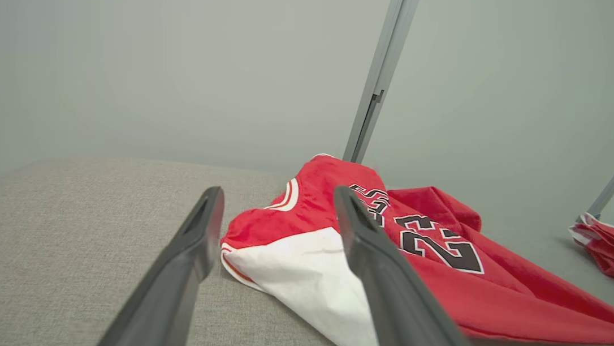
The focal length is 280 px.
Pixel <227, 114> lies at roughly 671 millimetres from the camera.
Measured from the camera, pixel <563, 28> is 739 millimetres away.
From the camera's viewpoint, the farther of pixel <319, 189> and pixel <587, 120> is pixel <587, 120>.
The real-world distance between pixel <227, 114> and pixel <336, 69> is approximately 289 millimetres.
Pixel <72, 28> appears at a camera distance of 518 millimetres.
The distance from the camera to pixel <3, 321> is 166 millimetres.
